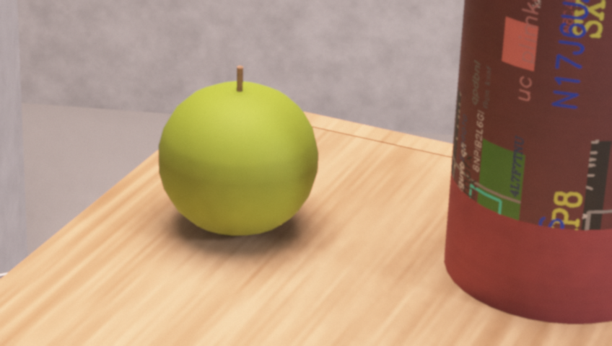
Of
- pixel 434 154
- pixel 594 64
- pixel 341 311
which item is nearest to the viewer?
pixel 594 64

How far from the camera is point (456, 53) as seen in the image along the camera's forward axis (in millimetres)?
3617

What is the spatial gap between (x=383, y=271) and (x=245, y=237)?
0.059 m

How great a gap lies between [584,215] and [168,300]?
0.517ft

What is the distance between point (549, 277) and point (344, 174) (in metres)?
0.140

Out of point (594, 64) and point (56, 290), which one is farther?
point (56, 290)

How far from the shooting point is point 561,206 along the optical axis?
2.101 ft

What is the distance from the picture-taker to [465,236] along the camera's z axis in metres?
0.672

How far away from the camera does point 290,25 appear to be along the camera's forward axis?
362.7 cm

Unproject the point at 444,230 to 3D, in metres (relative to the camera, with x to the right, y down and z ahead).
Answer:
(0.057, 0.023, 0.724)

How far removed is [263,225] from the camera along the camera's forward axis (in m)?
0.696

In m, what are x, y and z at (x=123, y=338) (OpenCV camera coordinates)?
(-0.066, 0.060, 0.642)

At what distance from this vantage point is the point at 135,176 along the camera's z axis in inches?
29.84

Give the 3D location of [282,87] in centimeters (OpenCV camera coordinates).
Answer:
(-4.9, -17.7, 369.1)

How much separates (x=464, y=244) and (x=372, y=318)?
0.047 metres

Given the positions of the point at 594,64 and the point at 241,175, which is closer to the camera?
the point at 594,64

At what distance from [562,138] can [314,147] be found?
114 mm

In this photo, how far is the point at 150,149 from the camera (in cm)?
358.8

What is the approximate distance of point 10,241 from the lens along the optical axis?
9.079ft

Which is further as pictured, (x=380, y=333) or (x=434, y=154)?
(x=434, y=154)

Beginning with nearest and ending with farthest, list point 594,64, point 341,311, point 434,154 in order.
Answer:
point 594,64 < point 341,311 < point 434,154

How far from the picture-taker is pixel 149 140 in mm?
3624

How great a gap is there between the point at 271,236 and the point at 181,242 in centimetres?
3.7
